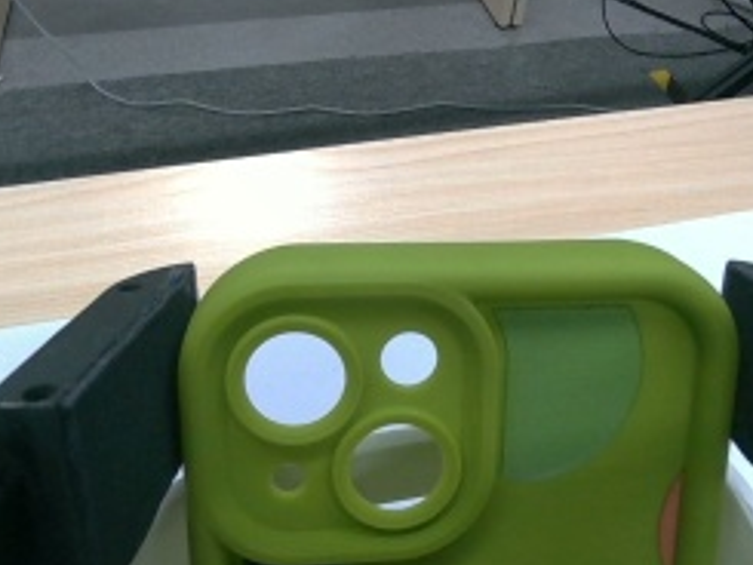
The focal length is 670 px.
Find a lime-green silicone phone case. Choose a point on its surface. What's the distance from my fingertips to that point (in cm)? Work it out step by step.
Where the fingertips would meet: at (461, 296), depth ~ 11.4 cm
Lime-green silicone phone case: at (456, 397), depth ~ 7.8 cm
Forward = object depth - fingertip depth = 7.8 - 11.4 = -3.6 cm
Right of the fingertips ~ -0.4 cm
Down from the fingertips ~ 0.9 cm
Distance = sqrt(forward**2 + right**2 + down**2) = sqrt((-3.6)**2 + (-0.4)**2 + 0.9**2) = 3.7 cm
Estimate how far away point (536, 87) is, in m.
1.457
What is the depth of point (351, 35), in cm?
156.4
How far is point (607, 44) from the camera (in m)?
1.585
